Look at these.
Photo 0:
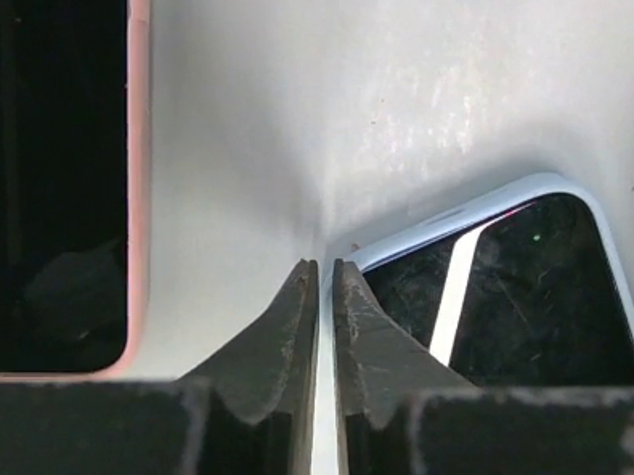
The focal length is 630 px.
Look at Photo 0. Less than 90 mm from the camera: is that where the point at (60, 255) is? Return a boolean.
False

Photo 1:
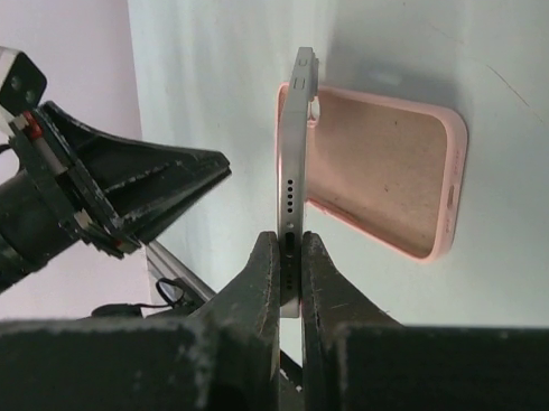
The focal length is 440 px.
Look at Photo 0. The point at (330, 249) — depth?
158 mm.

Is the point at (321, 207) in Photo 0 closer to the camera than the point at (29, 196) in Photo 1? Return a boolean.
True

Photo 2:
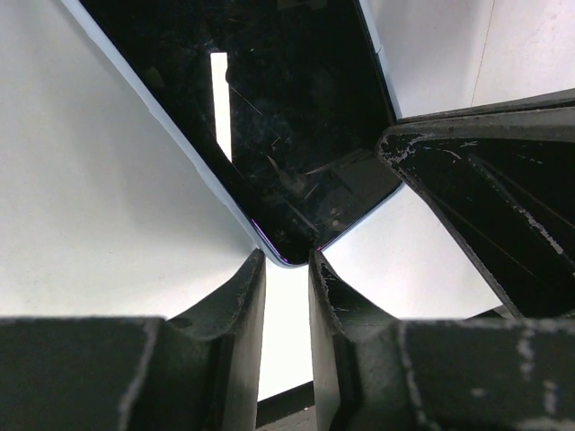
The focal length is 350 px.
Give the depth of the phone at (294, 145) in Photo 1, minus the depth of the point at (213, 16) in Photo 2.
26 mm.

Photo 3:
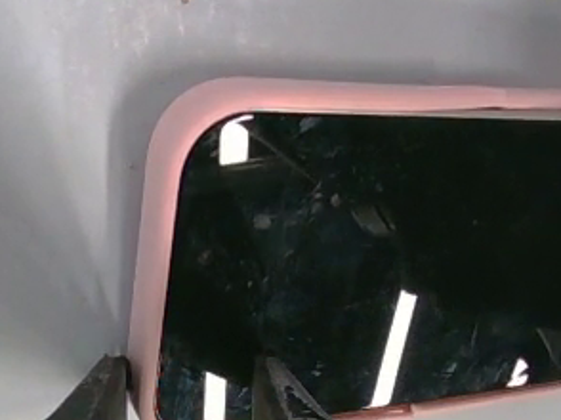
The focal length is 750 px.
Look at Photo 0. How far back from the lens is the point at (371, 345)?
95 mm.

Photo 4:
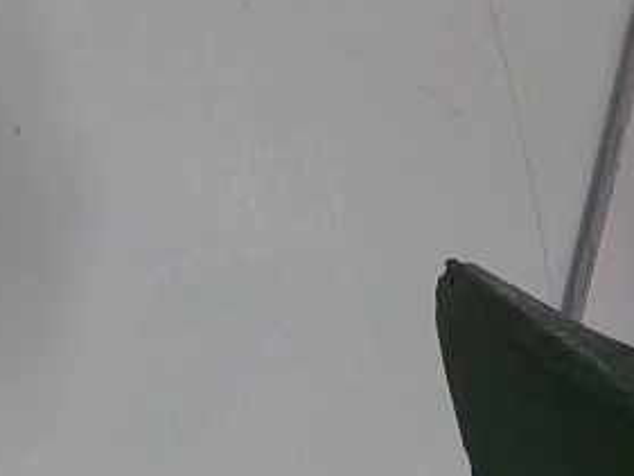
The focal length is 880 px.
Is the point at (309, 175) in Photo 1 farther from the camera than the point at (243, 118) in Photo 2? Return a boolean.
True

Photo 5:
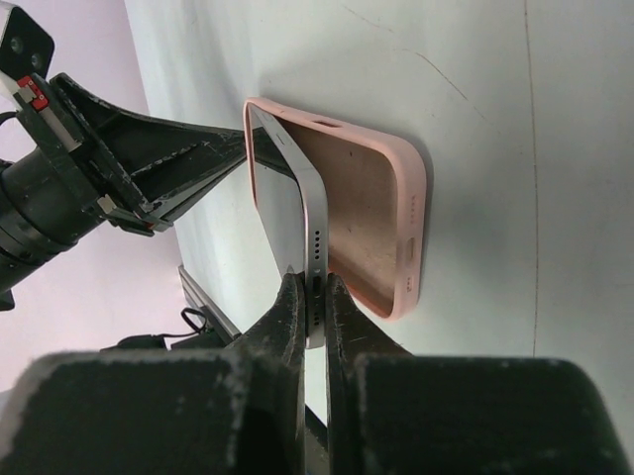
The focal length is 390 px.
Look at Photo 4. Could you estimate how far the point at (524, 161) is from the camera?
299 mm.

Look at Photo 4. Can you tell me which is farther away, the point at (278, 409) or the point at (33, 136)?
The point at (278, 409).

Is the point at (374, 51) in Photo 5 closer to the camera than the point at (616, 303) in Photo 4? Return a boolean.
True

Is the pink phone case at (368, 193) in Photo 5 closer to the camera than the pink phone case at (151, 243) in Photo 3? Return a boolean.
False

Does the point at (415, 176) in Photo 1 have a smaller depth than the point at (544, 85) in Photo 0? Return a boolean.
False

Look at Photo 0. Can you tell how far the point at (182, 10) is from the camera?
136 mm.

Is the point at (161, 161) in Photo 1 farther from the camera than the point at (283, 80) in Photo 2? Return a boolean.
True

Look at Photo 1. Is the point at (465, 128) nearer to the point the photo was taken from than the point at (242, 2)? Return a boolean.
True

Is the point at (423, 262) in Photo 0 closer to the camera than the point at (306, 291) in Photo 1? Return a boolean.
False

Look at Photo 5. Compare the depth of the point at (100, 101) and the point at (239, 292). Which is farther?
The point at (239, 292).

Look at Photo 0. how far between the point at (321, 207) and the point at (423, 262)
28 mm.

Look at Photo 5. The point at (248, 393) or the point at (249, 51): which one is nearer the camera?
The point at (248, 393).

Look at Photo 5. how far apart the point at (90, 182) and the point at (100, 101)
60 mm.

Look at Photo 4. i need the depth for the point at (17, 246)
236 mm.

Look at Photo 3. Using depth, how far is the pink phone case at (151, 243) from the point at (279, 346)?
36 mm.

